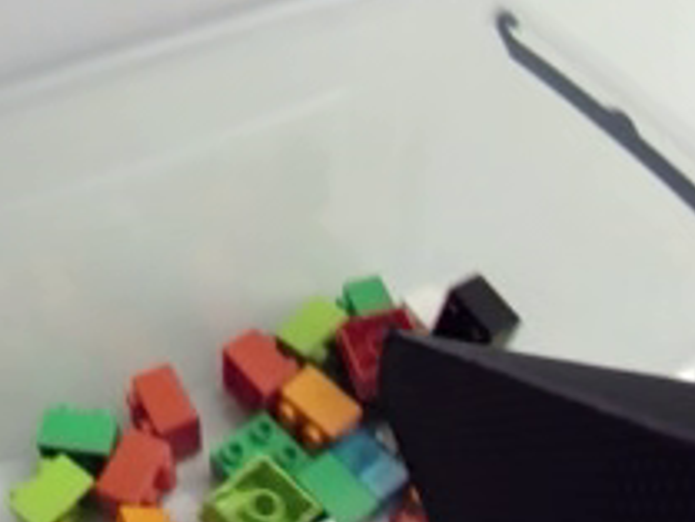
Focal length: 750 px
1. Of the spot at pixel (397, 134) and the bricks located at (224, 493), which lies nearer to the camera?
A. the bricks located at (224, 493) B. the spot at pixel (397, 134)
A
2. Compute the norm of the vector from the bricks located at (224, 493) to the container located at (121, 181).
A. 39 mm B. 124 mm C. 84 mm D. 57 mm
B
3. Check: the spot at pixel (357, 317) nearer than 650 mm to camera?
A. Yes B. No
A
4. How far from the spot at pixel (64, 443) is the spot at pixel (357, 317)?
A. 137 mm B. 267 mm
A
